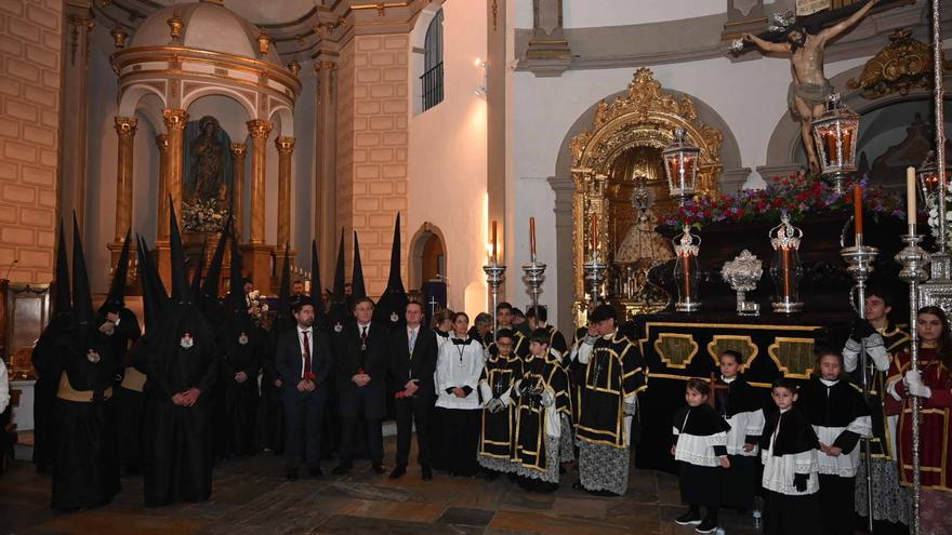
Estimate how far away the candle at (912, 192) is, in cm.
460.2
